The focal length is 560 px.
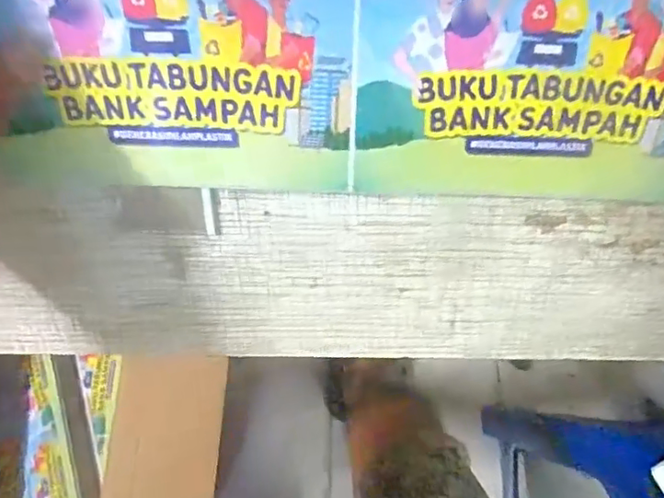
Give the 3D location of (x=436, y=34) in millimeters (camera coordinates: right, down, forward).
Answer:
(41, -84, 226)

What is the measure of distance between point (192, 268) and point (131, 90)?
89 mm

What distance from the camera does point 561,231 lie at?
0.27m

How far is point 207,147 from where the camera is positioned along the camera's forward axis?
0.25m

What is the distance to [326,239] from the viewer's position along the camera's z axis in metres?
0.28

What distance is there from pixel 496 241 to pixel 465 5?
10.7cm

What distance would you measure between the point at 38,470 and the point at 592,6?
83.2 cm

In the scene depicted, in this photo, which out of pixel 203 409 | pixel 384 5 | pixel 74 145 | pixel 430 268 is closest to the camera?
pixel 384 5

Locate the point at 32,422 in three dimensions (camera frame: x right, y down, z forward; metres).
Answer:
(-0.414, 0.240, 0.778)

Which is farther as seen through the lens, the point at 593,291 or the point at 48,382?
the point at 48,382

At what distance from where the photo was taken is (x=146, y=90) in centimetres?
23.7

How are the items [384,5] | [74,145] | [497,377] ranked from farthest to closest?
[497,377], [74,145], [384,5]

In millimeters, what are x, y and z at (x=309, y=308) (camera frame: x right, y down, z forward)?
(-12, 32, 297)

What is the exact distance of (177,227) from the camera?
10.64 inches

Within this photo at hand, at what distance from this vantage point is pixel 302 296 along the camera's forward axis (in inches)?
11.54

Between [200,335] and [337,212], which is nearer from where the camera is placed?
[337,212]

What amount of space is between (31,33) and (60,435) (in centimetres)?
67.1

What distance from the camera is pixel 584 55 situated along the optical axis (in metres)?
0.23

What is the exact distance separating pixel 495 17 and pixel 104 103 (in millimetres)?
161

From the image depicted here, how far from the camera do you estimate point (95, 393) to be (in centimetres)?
79.1

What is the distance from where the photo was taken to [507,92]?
23.6 cm

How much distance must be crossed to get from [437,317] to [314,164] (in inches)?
4.20

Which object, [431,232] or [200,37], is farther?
[431,232]
